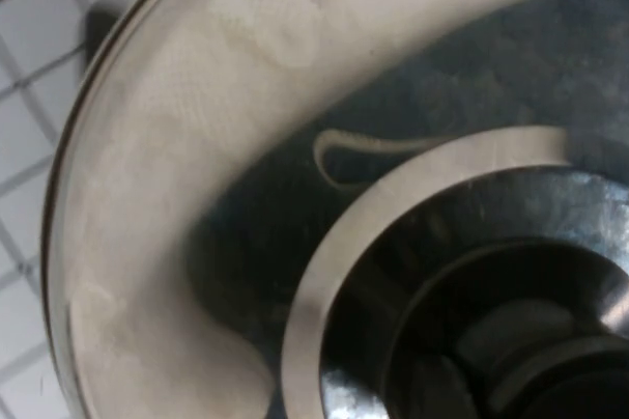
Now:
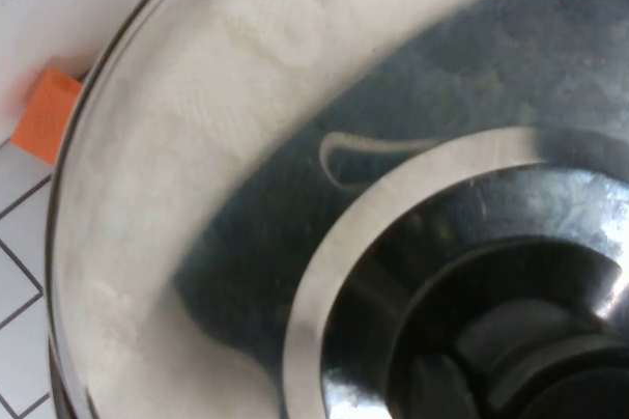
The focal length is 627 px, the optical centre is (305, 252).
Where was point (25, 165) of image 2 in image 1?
out of view
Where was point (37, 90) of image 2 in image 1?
out of view
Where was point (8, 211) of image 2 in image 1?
out of view
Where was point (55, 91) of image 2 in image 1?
out of view
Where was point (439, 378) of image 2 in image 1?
on the gripper
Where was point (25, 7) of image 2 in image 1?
out of view
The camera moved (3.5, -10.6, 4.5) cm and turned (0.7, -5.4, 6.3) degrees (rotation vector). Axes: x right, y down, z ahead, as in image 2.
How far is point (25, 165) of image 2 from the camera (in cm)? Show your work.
In image 1: out of view, so can't triangulate
Depth ≈ 27.0 cm
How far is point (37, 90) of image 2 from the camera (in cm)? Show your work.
In image 1: out of view, so can't triangulate
Depth ≈ 24.6 cm
